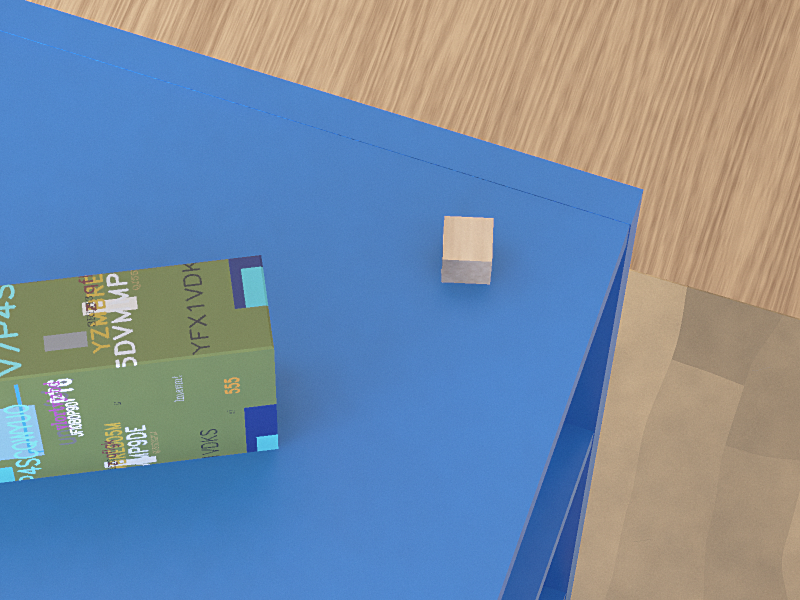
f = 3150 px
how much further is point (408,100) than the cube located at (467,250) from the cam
Approximately 4.8 ft

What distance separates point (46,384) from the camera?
Approximately 3.6 ft

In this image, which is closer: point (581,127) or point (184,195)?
Point (184,195)

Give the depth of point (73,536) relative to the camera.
Approximately 3.8 ft

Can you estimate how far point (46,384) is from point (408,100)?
Approximately 5.2 ft

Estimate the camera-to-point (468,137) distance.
Approximately 4.1 ft

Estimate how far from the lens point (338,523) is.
Approximately 3.8 ft

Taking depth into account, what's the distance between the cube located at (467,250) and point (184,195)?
Approximately 0.4 ft

